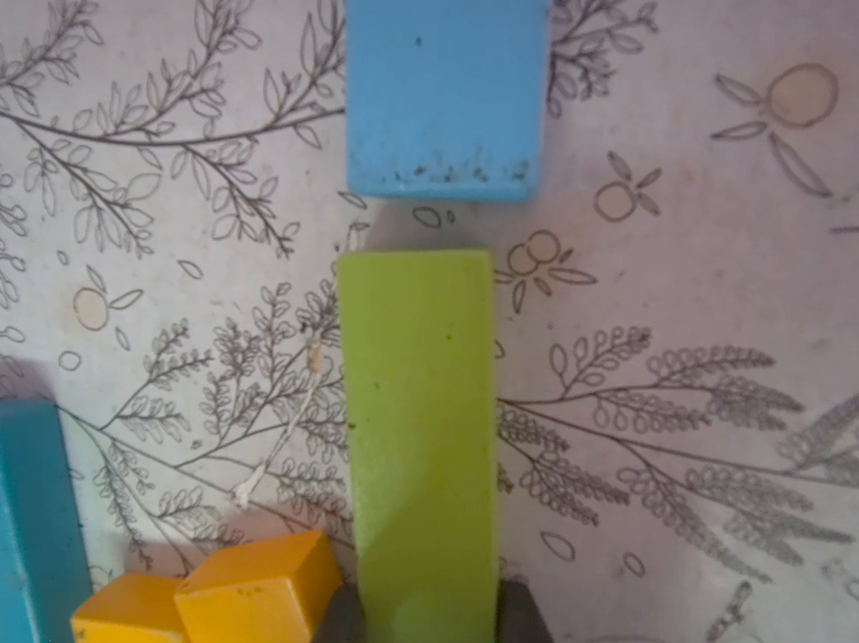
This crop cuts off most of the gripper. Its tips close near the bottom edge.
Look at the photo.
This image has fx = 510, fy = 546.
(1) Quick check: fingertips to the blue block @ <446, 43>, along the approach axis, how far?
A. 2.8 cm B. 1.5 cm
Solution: B
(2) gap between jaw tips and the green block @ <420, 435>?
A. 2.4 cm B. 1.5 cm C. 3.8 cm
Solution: C
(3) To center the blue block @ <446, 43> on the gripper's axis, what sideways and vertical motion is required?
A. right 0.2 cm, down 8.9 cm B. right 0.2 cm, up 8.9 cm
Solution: B
